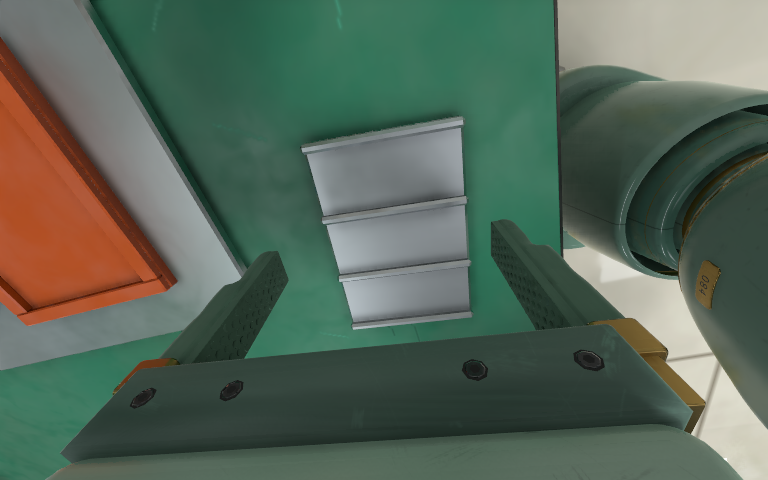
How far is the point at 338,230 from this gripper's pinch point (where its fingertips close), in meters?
0.062

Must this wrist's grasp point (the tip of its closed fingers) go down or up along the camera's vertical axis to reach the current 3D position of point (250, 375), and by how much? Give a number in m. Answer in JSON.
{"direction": "down", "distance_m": 0.023}

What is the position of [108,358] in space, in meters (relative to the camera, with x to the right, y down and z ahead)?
(-0.272, 0.117, 0.283)

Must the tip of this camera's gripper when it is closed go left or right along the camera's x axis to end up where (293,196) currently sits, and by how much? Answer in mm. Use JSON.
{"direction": "left", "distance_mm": 63}

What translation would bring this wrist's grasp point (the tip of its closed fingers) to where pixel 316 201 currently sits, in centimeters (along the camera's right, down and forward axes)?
(-4.7, -3.4, 5.1)

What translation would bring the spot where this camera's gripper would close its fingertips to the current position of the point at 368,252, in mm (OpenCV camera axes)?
(-11, 2, 58)

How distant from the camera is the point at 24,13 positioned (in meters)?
0.151

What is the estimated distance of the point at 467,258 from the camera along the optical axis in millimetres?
208

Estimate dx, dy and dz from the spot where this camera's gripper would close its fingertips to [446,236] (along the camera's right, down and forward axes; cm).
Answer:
(4.5, -0.9, 5.0)

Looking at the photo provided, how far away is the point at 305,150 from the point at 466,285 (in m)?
0.150

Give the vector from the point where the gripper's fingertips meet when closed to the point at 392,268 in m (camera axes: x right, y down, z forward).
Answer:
(0.007, 0.014, 0.060)

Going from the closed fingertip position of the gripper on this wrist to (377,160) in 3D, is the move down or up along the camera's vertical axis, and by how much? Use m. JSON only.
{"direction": "up", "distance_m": 0.057}

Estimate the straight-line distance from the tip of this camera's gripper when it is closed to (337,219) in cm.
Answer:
5.5

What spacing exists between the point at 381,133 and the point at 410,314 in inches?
5.62

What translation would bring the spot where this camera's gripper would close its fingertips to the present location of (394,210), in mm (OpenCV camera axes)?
(7, -26, 37)

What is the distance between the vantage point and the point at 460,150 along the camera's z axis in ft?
0.580

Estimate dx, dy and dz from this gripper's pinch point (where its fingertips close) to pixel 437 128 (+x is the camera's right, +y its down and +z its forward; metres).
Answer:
(0.031, -0.071, 0.013)

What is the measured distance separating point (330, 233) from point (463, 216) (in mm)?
94

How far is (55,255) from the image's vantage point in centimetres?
20.9

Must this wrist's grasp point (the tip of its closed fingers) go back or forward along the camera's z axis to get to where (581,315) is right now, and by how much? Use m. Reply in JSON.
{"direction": "back", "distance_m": 0.074}
